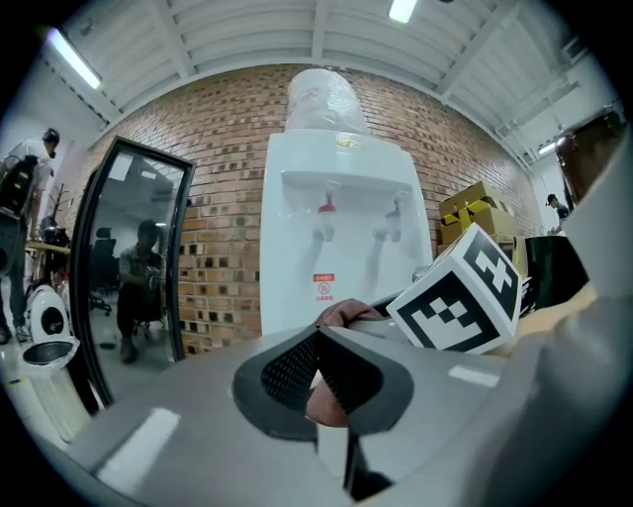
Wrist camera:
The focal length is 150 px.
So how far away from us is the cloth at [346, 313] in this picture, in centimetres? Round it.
About 20 centimetres.

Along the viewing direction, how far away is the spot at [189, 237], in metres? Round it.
Approximately 0.58 metres.

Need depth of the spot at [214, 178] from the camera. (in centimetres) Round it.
It's roughly 62 centimetres from the lens.

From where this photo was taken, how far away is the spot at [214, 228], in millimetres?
Around 595 millimetres.

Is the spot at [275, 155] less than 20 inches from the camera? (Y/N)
Y.

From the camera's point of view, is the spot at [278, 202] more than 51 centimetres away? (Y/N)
N.

